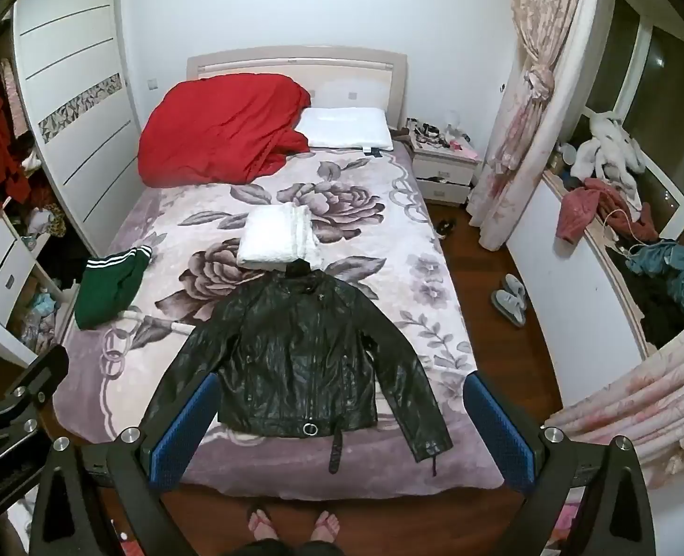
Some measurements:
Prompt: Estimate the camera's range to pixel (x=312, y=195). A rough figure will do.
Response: 3 ft

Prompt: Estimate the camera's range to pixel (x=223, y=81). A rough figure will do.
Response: 4 ft

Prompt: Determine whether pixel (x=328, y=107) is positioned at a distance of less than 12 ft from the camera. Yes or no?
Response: yes

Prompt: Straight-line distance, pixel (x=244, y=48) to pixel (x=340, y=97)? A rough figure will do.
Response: 2 ft

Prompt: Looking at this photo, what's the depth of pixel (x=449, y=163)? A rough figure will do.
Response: 5 ft

